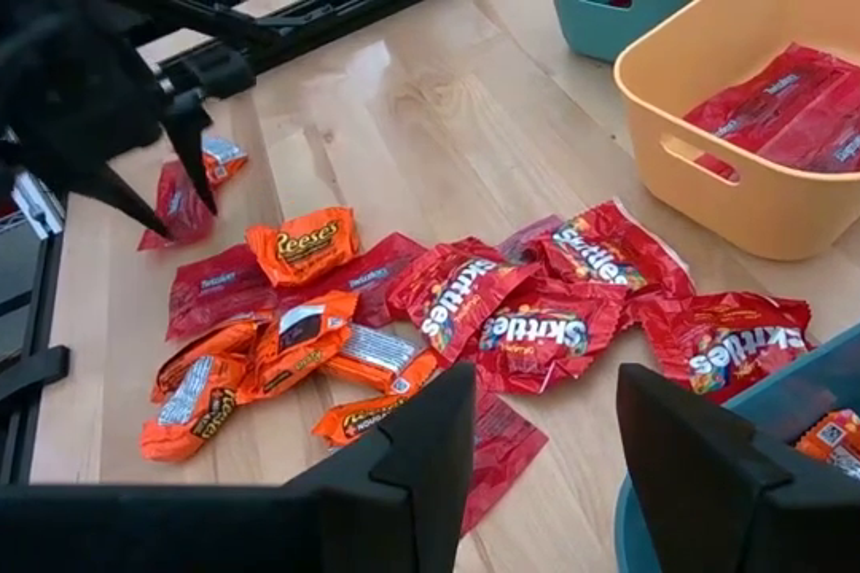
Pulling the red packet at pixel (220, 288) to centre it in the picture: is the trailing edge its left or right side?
left
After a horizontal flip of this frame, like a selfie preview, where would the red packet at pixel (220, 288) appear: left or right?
right
